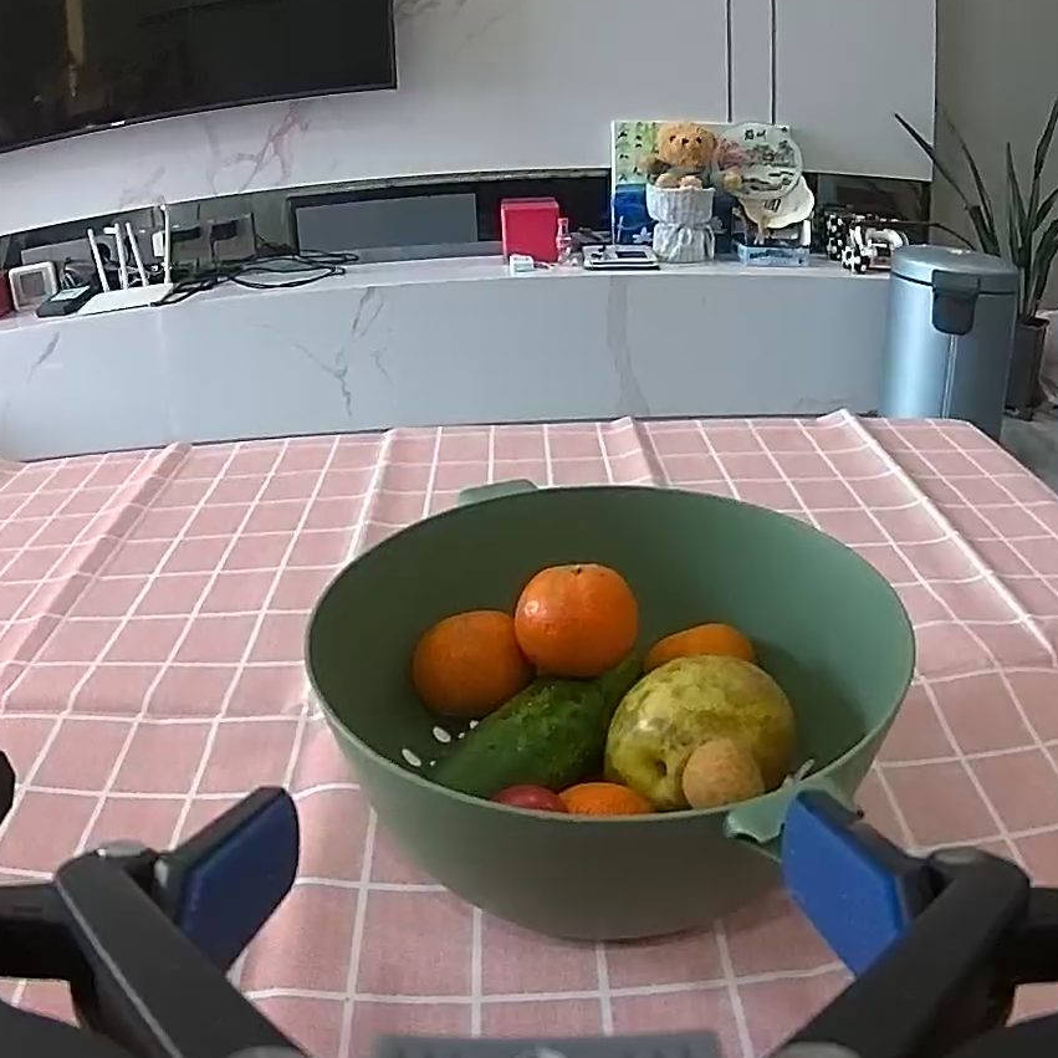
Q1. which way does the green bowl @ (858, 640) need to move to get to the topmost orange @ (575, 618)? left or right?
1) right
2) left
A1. 2) left

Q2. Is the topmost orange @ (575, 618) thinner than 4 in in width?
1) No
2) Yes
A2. 2) Yes

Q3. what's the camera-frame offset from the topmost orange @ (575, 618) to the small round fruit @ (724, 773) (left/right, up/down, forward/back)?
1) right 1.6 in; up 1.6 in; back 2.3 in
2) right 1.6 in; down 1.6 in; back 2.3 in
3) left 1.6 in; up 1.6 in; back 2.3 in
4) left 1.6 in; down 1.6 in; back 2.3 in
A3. 2) right 1.6 in; down 1.6 in; back 2.3 in

